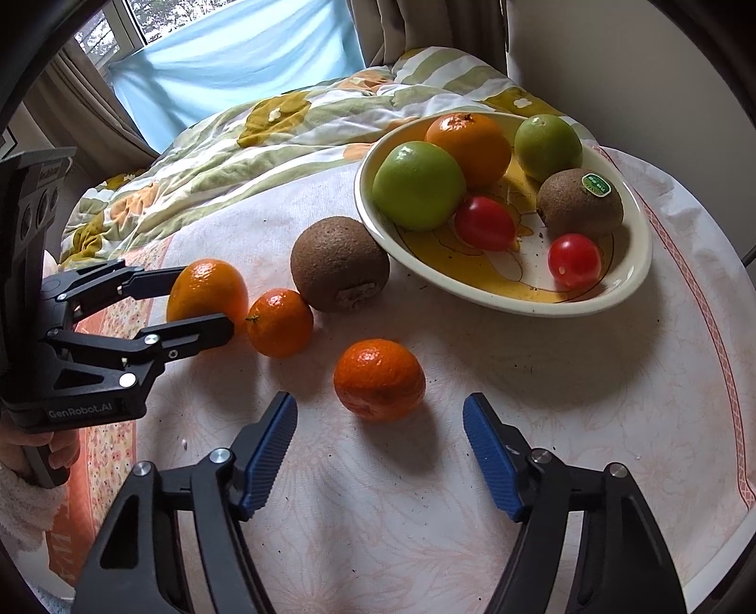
Teleop here, how wide is the kiwi @ (x=339, y=267) so I can set the jaws?
1) 0.9 cm 2) 4.6 cm 3) 2.1 cm 4) 0.4 cm
2

Quick one: depth of the bowl?
1) 24.5 cm 2) 14.7 cm
2

What's the camera depth reading for the kiwi @ (x=339, y=267)?
1) 13.6 cm 2) 6.7 cm
1

